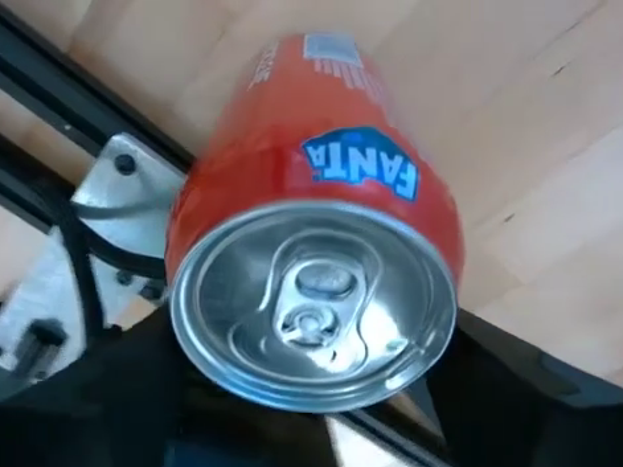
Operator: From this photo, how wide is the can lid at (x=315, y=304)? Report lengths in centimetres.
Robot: 4.7 centimetres wide.
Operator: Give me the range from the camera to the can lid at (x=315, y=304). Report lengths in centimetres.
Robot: Somewhere near 7.1 centimetres.
